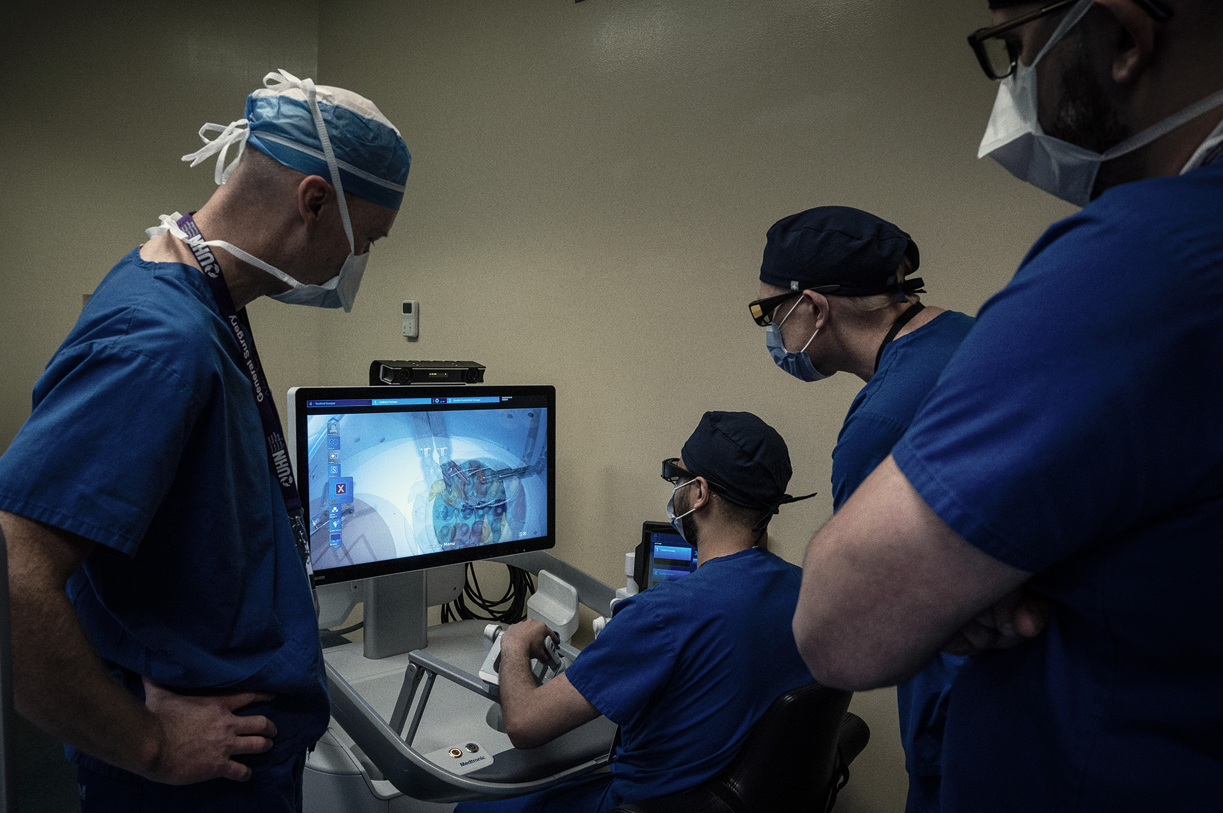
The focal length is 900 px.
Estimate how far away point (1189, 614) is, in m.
0.637
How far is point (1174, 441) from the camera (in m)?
0.622
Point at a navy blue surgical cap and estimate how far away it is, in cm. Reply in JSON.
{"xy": [838, 253], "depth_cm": 141.7}
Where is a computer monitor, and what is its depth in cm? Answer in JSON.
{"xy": [422, 475], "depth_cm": 177.1}
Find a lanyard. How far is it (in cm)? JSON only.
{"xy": [257, 384], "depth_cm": 112.0}
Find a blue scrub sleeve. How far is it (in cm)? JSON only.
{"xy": [627, 661], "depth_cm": 136.8}
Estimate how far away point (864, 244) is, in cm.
140.3
